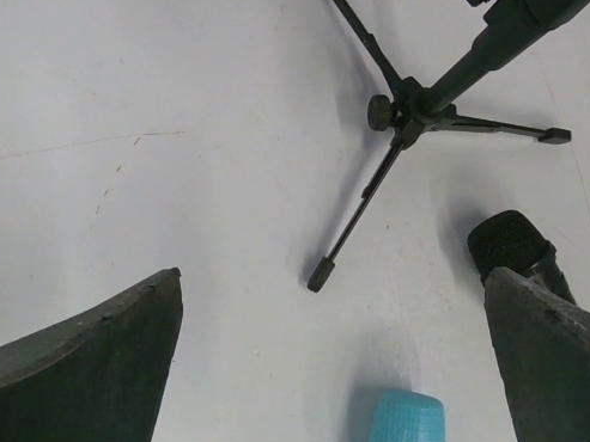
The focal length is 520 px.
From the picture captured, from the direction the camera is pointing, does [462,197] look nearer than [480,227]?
No

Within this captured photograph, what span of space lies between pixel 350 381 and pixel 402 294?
0.06 meters

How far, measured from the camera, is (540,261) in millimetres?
292

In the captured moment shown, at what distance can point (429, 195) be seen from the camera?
33.7cm

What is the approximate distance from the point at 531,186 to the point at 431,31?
131mm

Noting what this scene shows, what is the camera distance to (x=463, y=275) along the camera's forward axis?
334 millimetres

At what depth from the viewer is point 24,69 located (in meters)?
0.31

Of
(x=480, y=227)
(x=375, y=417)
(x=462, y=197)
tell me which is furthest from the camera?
(x=462, y=197)

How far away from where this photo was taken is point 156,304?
0.434 ft

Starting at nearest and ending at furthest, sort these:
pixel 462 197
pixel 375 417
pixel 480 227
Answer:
pixel 375 417 → pixel 480 227 → pixel 462 197

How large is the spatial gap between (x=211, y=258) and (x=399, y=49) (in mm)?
189

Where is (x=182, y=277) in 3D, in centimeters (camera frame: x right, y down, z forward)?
(-6.5, 3.3, 30.7)

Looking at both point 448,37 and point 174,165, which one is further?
point 448,37

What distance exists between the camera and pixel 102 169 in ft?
1.01

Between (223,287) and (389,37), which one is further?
(389,37)

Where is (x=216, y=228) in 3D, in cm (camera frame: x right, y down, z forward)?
(-4.6, 0.5, 31.4)

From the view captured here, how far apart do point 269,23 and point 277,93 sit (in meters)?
0.05

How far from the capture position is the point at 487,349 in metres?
0.33

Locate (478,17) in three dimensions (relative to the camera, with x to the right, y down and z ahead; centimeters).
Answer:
(13.3, -14.8, 36.2)

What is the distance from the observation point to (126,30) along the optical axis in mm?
322

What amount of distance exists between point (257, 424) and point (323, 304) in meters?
0.08

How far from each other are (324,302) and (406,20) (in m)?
0.20

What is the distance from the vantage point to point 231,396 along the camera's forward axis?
0.30 m
